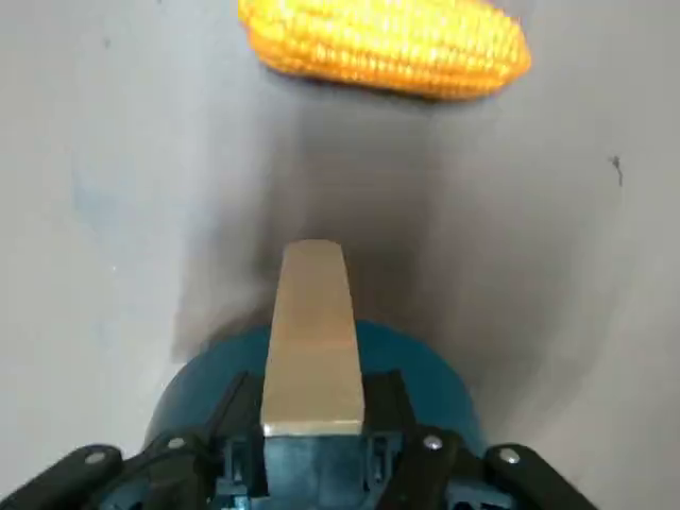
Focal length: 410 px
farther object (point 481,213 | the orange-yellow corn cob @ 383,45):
point 481,213
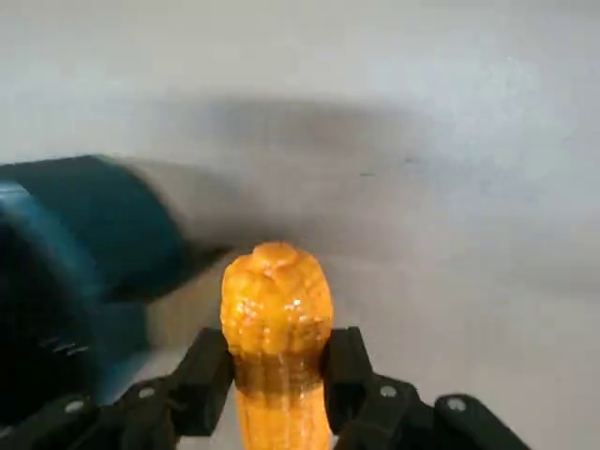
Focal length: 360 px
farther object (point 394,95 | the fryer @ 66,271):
point 394,95
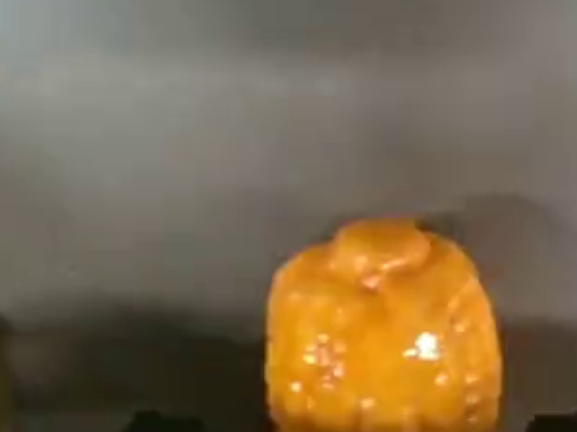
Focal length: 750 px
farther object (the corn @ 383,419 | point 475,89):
point 475,89
